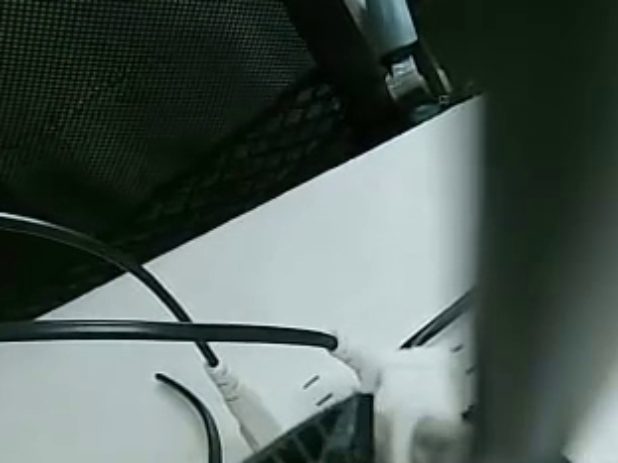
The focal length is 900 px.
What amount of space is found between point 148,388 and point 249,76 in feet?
1.076

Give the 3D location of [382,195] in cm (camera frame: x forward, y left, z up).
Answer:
(41.2, -3.3, 1.6)

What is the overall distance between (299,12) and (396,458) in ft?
1.762

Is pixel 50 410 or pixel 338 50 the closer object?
pixel 50 410

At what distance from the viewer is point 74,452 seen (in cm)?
39.1

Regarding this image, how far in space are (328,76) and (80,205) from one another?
215mm

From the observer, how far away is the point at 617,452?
264 mm

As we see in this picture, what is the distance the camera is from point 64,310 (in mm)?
481

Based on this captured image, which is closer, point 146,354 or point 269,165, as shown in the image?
point 146,354

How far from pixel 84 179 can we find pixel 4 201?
58mm

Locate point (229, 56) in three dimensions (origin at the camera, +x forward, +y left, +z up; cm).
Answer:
(65.3, 5.4, 12.2)

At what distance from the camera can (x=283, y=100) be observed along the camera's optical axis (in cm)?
69.6

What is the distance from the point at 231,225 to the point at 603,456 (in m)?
0.241

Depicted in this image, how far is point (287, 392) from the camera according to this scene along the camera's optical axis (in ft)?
1.148

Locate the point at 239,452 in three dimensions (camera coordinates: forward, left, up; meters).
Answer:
(0.340, 0.026, -0.083)

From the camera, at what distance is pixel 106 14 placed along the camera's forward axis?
609 mm

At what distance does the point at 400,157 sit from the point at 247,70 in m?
0.267

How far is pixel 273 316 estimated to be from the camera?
1.277 ft

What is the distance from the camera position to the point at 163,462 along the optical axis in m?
0.358

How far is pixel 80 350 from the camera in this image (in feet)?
1.454
